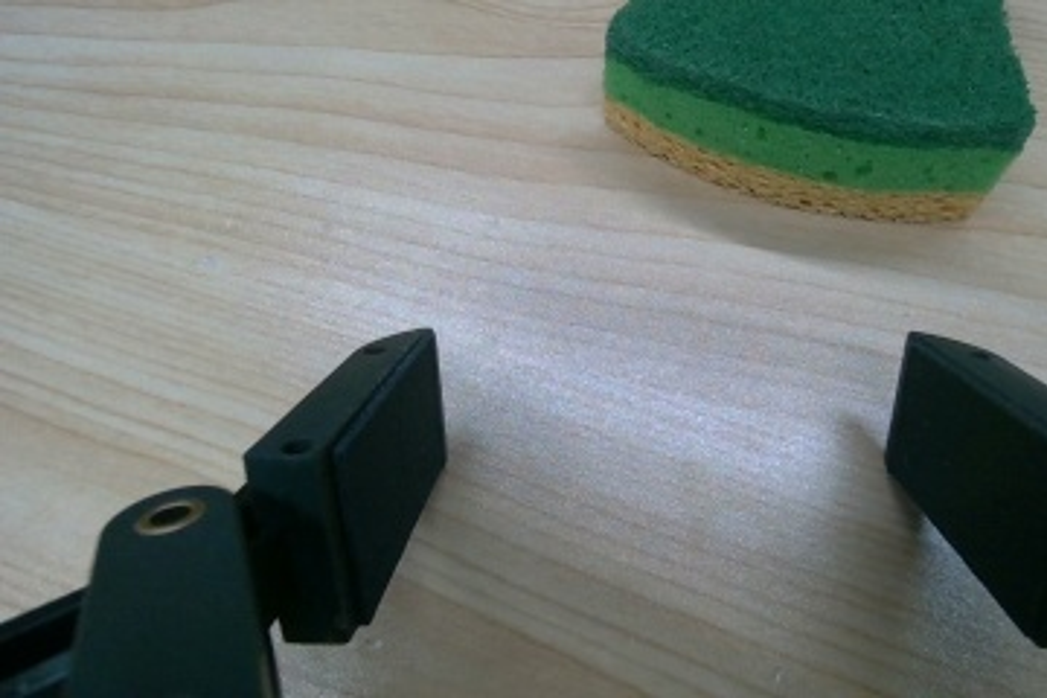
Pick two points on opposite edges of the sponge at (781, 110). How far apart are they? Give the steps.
Real span ≈ 7.8 cm
Endpoints: (606, 110), (1033, 110)
Span in pixels = 1033 − 606 = 427 px
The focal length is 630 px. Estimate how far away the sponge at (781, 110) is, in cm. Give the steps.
Distance from the camera = focal length × real span ÷ span in pixels = 630 × 7.8 ÷ 427 = 11.5 cm
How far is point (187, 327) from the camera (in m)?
0.12
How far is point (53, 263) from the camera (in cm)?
12.3
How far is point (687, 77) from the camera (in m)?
0.11
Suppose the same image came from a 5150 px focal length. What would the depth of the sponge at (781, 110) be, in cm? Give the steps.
Distance from the camera = focal length × real span ÷ span in pixels = 5150 × 7.8 ÷ 427 = 94.1 cm
